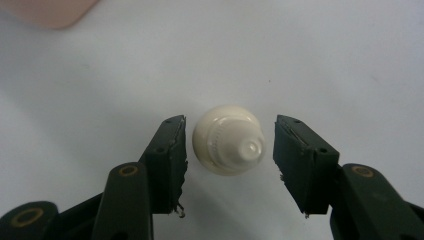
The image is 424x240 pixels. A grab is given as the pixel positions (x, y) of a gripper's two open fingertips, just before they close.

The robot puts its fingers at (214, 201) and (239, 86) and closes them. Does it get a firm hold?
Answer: Yes

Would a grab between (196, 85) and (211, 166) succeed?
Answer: No

